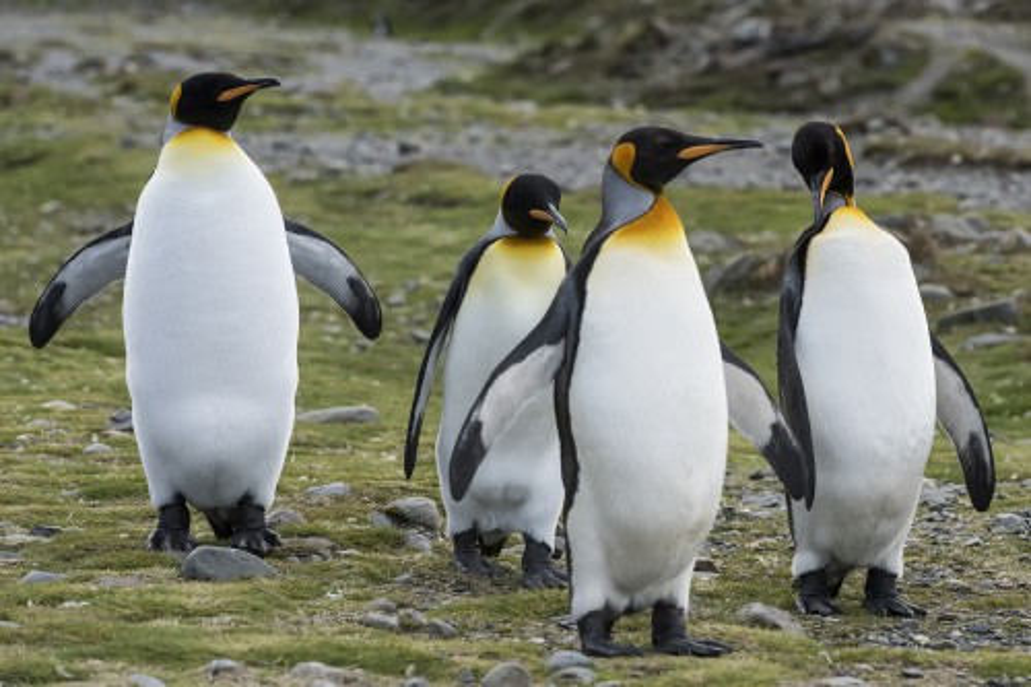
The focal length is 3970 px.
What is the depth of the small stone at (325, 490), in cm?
1678.1
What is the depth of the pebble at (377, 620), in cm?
1178.1
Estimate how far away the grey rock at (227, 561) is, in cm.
1312.9
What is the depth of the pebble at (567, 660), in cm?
1083.6
